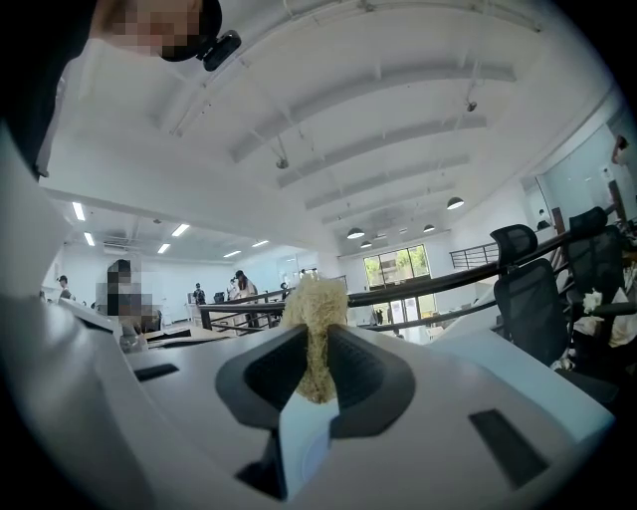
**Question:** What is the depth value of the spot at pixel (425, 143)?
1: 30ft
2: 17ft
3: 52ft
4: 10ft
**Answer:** 4

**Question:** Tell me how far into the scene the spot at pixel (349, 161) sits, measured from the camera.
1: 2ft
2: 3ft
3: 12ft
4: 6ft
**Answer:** 3

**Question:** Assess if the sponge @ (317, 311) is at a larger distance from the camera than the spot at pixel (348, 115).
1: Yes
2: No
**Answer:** 2

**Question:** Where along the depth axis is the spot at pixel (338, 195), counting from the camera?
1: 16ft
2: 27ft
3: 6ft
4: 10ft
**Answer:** 1

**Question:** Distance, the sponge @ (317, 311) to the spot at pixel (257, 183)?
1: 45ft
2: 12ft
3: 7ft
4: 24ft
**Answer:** 2

